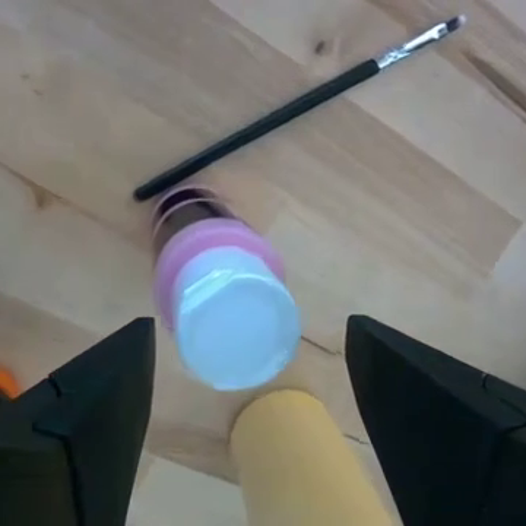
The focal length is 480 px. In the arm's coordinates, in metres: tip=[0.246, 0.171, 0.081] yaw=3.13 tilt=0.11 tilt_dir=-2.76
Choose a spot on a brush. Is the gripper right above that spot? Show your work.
Brush: pixel (300, 103)
Going straight down, the gripper lands at: (262, 340)
Gap right in the image ≈ 0.031 m
Gap up in the image ≈ 0.052 m
Image right, in the arm's axes = (cos(yaw), sin(yaw)) = (cos(3.13), sin(3.13)) = (-1.000, 0.012)
Image up, in the arm's axes = (-sin(yaw), cos(yaw)) = (-0.012, -1.000)
Move = gap right · image right + gap up · image up = 0.031 · (-1.000, 0.012) + 0.052 · (-0.012, -1.000) = (-0.032, -0.052) m
New position = tip + move = (0.246, 0.171) + (-0.032, -0.052) = (0.214, 0.119) m
Distance to move = √((-0.032)² + (-0.052)²) = 0.061 m
Lined up (within 0.02 m)? 0.061 ≥ 0.02, so no
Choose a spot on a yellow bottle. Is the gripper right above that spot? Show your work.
Yellow bottle: pixel (307, 453)
Going straight down, the gripper lands at: (262, 340)
Gap right in the image ≈ 0.031 m
Gap up in the image ≈ -0.079 m
Image right, in the arm's axes = (cos(yaw), sin(yaw)) = (cos(3.13), sin(3.13)) = (-1.000, 0.012)
Image up, in the arm's axes = (-sin(yaw), cos(yaw)) = (-0.012, -1.000)
Move = gap right · image right + gap up · image up = 0.031 · (-1.000, 0.012) + (-0.079) · (-0.012, -1.000) = (-0.030, 0.079) m
New position = tip + move = (0.246, 0.171) + (-0.030, 0.079) = (0.216, 0.250) m
Distance to move = √((-0.030)² + 0.079²) = 0.085 m
Lined up (within 0.02 m)? 0.085 ≥ 0.02, so no
